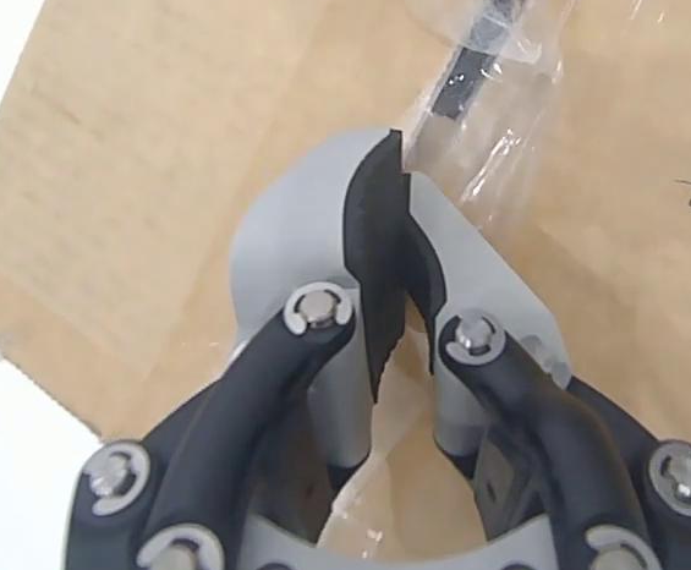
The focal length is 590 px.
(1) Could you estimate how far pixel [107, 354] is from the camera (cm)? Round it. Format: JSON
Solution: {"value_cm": 17}
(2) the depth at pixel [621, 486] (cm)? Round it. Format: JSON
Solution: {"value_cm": 7}
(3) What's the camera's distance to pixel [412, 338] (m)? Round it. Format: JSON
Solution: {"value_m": 0.13}
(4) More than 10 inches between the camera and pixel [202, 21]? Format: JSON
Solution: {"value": false}
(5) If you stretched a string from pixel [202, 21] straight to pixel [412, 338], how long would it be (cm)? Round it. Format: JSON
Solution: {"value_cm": 10}
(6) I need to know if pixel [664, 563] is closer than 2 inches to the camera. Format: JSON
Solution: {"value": false}
